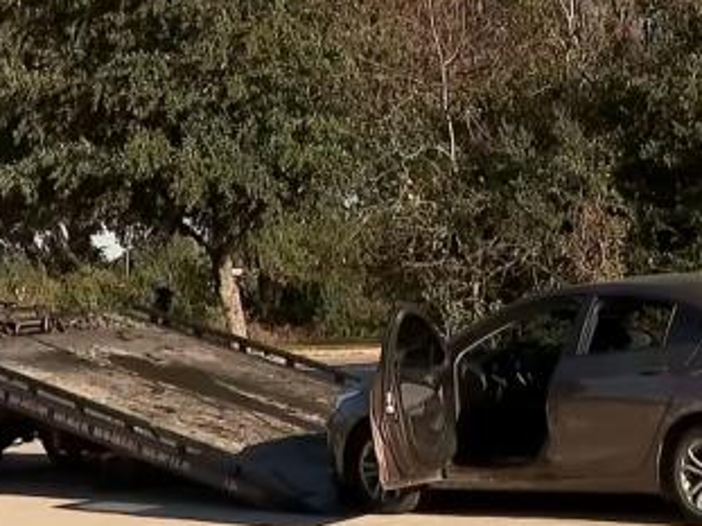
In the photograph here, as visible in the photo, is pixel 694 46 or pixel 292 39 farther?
pixel 292 39

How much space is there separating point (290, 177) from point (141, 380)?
1865cm

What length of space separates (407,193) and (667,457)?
10.3m

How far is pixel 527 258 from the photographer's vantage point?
774 inches

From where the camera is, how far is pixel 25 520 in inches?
534

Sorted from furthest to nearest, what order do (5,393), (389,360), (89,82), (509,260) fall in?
(89,82) → (509,260) → (5,393) → (389,360)

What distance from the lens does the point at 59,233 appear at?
4497 cm

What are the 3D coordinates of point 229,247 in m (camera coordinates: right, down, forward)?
(-2.36, -0.30, 35.78)

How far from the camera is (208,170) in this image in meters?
32.3

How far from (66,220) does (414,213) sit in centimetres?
1649

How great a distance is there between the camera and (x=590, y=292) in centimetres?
1195

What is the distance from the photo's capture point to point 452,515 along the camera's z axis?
12.6 m

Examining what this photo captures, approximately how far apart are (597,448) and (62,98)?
864 inches

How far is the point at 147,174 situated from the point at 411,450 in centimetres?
2054

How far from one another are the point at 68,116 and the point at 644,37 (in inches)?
534

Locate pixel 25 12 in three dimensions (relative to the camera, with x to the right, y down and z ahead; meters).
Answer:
(-5.68, -4.38, 32.47)

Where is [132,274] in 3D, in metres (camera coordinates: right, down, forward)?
(-5.36, 0.28, 45.26)

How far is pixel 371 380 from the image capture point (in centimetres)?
1239

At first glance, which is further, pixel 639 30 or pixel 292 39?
pixel 292 39

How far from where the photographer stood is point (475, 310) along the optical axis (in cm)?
2004

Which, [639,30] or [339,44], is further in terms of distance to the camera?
[339,44]

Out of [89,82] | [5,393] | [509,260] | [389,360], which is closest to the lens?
[389,360]

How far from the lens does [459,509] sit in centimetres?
1295
